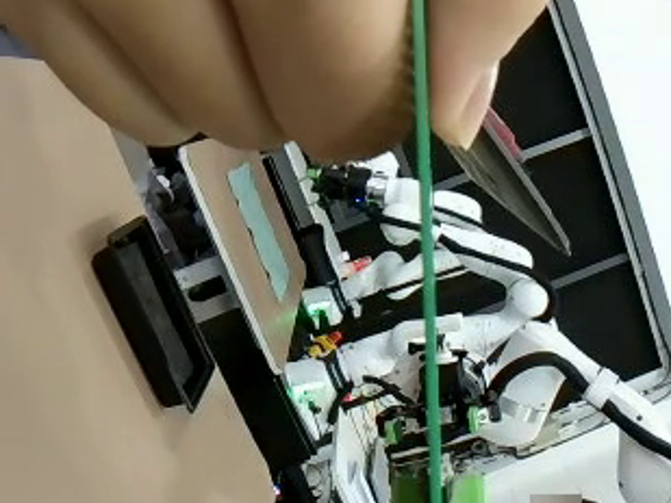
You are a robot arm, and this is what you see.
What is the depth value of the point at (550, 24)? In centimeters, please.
452.4 centimeters
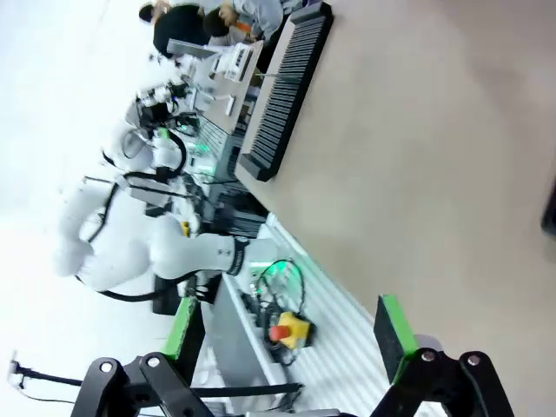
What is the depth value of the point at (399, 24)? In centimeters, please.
45.5 centimeters
